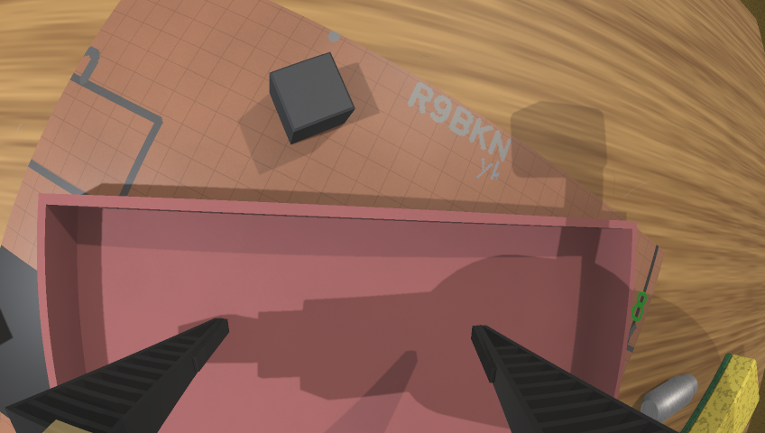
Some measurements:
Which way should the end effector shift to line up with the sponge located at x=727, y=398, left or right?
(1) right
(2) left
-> 1
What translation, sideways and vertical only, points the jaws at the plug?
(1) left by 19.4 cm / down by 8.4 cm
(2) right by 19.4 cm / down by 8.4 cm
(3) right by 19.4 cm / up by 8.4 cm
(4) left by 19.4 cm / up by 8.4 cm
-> 2
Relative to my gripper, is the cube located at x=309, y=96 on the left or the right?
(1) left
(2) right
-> 1
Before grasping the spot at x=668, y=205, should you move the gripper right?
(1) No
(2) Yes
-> 2
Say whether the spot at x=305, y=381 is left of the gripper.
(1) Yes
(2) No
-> 1
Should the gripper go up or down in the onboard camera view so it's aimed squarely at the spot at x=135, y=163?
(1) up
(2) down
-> 1
